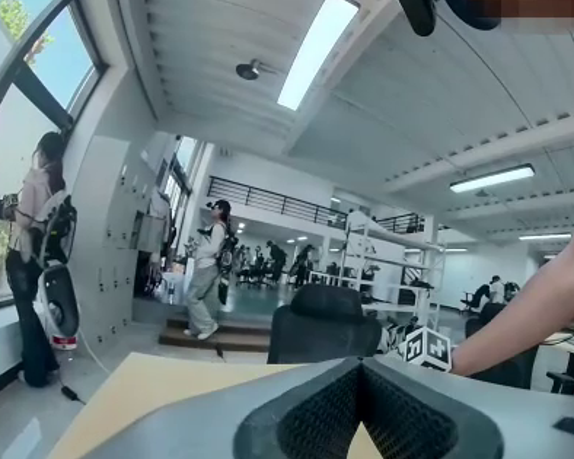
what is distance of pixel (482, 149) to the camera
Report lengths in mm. Approx. 1921 millimeters.
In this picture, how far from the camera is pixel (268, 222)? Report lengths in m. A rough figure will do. Approx. 5.41 meters.
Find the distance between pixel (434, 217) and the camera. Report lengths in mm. Approx. 3760 millimeters.
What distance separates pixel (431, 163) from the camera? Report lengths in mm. Approx. 2745 millimeters.
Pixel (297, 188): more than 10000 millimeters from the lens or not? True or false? False.
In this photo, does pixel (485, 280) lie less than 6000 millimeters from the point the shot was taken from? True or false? True.
